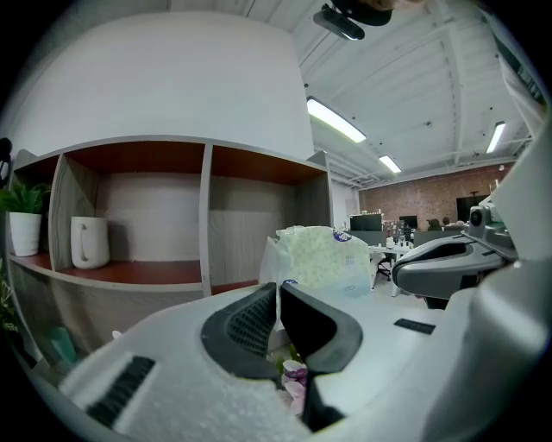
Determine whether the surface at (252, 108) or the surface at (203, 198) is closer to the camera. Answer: The surface at (203, 198).
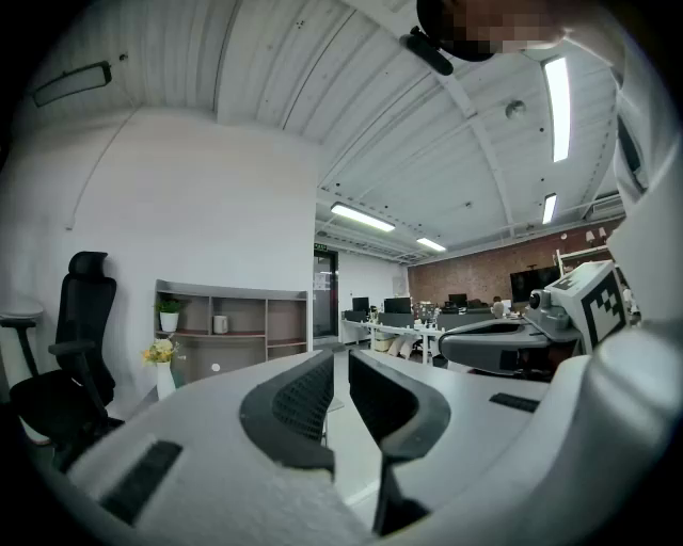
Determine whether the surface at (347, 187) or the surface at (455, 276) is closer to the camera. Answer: The surface at (347, 187).
